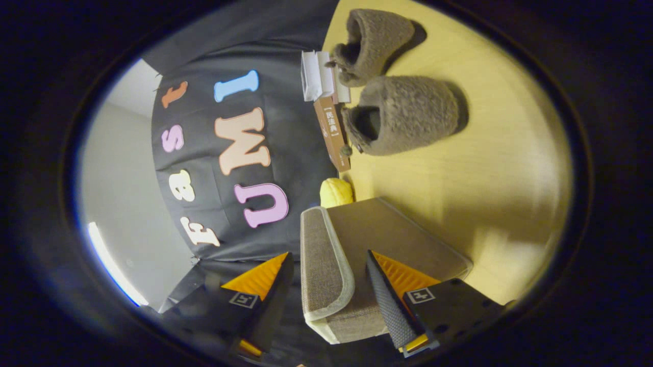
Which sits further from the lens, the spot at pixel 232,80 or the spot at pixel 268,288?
The spot at pixel 232,80
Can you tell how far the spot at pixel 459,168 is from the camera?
12.4 cm
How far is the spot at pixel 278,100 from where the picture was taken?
73.2 cm
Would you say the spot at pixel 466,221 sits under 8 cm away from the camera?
No
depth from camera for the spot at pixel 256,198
91.9 cm
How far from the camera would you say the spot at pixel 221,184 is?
84.6 cm
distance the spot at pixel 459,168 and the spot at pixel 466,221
6.0 cm
